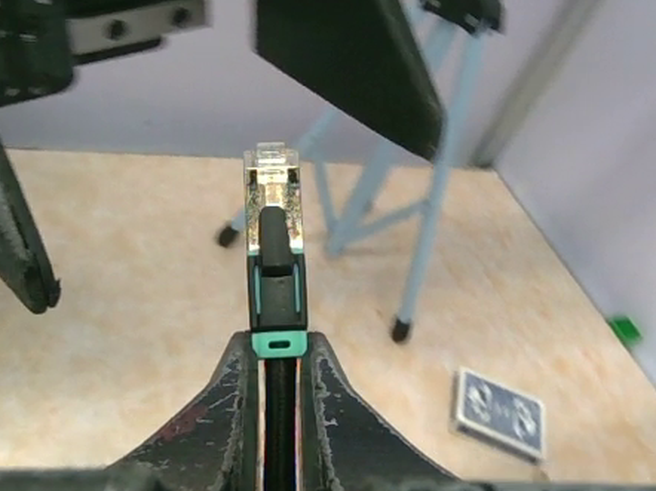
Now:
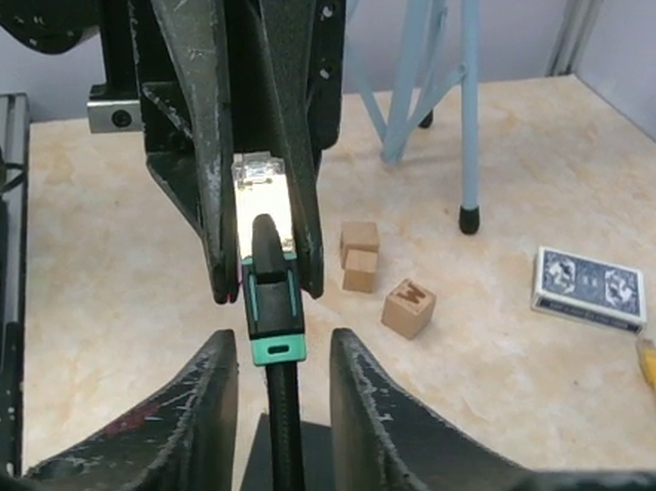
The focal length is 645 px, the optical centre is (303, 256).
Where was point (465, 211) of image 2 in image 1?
[401, 323]
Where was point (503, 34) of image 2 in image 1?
hidden
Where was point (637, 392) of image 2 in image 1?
out of view
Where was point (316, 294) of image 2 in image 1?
moved
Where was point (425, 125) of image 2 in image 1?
[366, 211]
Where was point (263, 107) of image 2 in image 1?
moved
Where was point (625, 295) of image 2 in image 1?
[530, 428]
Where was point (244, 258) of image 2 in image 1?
moved
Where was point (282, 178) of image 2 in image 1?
moved
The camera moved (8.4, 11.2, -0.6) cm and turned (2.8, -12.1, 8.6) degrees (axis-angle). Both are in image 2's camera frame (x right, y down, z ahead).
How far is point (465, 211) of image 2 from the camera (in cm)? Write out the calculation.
In image 1: (401, 323)
Lens distortion: small
Corrected for the turn = (401, 323) rotated by (-2.8, 12.1, -8.6) degrees = (560, 333)
Disparity in y = 333 - 211 = 122 px
Pixels from centre = 333 - 256 = 77 px
Depth = (focal length · move down - pixels from centre · move ahead) / disparity = (645 · 11.2 - 77 · (-0.6)) / 122 = (7224 - (-46.2)) / 122 = 7270.2 / 122 = 59.6 cm
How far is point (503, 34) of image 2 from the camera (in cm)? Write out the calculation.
In image 1: hidden, so can't triangulate
Estimated depth ≈ 86.6 cm
